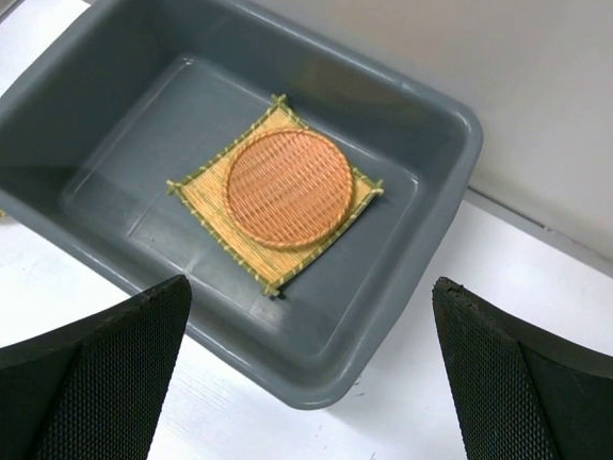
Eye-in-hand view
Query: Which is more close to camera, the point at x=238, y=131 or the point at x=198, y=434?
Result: The point at x=198, y=434
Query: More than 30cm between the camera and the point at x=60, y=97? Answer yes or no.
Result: Yes
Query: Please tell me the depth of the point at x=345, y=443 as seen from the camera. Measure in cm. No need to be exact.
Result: 51cm
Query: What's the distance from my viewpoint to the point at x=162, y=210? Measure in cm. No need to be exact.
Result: 60cm
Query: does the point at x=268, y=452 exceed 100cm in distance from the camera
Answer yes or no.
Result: No
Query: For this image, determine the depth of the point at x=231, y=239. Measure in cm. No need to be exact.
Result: 57cm
